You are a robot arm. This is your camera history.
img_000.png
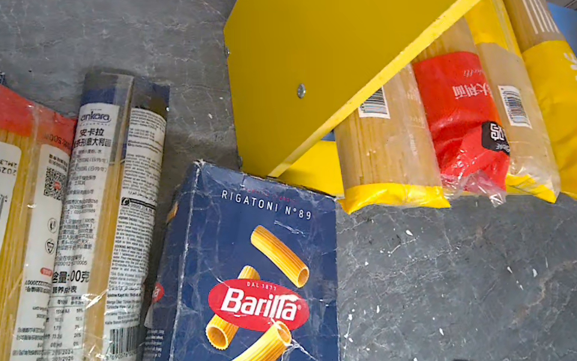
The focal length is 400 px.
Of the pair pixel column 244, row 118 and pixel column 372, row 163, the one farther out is pixel column 244, row 118.
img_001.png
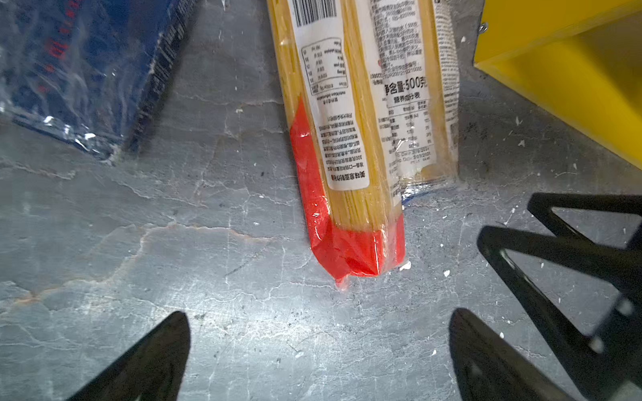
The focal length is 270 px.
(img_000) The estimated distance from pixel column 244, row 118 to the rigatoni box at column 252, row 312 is 20 centimeters.
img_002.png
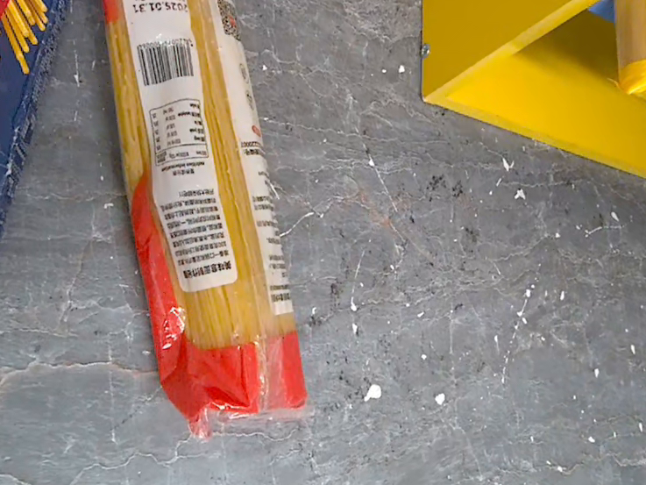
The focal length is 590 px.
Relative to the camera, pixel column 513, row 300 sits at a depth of 44 centimeters.
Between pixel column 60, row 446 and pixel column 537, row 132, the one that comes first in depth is pixel column 60, row 446.
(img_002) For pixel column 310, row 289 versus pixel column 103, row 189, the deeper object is pixel column 310, row 289.
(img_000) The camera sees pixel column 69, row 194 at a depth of 32 centimeters.
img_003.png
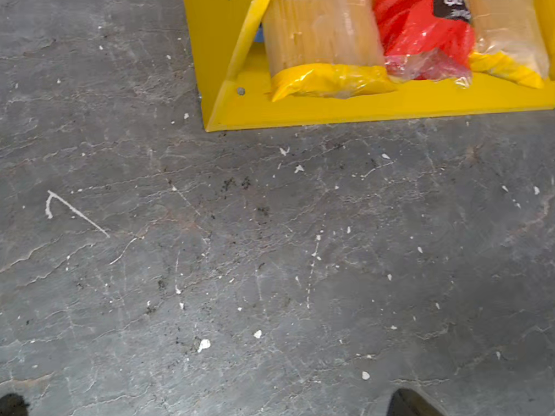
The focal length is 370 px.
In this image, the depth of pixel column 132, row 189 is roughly 34 centimeters.
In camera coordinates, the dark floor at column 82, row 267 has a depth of 31 centimeters.
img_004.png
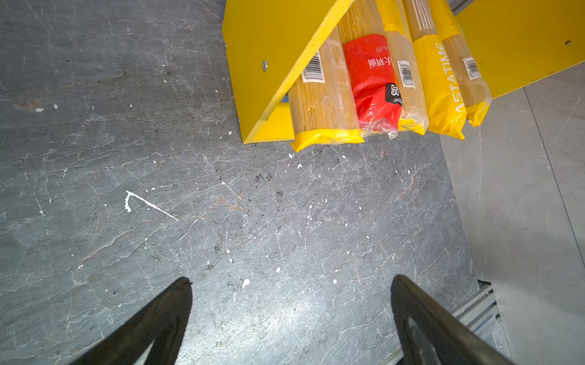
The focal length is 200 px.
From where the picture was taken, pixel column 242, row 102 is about 31 centimeters away.
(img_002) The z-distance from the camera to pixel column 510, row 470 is 41 centimeters.
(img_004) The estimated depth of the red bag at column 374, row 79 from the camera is 23 centimeters.
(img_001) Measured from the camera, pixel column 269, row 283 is 21 centimeters away.
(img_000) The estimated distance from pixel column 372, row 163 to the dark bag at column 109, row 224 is 21 centimeters.
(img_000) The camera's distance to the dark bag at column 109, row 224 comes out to 31 centimeters.
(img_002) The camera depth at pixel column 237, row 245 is 30 centimeters.
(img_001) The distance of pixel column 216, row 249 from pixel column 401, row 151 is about 16 centimeters.
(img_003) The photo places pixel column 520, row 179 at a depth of 53 centimeters.
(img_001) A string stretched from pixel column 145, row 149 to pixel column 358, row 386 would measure 24 centimeters.
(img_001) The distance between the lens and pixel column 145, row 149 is 17 centimeters.
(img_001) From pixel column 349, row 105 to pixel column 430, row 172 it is 9 centimeters.
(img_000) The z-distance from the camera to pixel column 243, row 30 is 42 centimeters.
